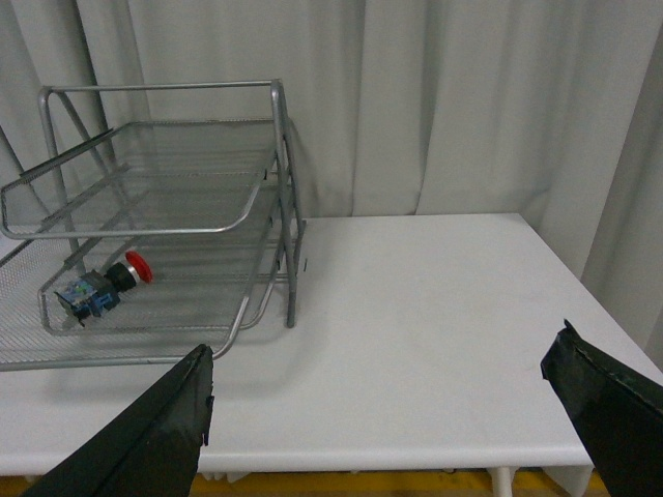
Between the point at x=337, y=163 and the point at x=415, y=289, the lens is nearest to the point at x=415, y=289.
Looking through the camera, the point at x=398, y=297 is about 55 cm away.
Of the point at x=131, y=422 and the point at x=276, y=429, the camera is closer to the point at x=131, y=422.
The straight-line distance between the point at x=16, y=146 and the point at x=131, y=422 is 81 cm.
The vector from the point at x=276, y=429 to the point at x=398, y=297 has a length of 24 cm.
A straight line from the point at x=179, y=100 to the point at x=337, y=163 would be 26 cm long.
In this image, the depth of the point at x=179, y=100 is roughly 63 cm.
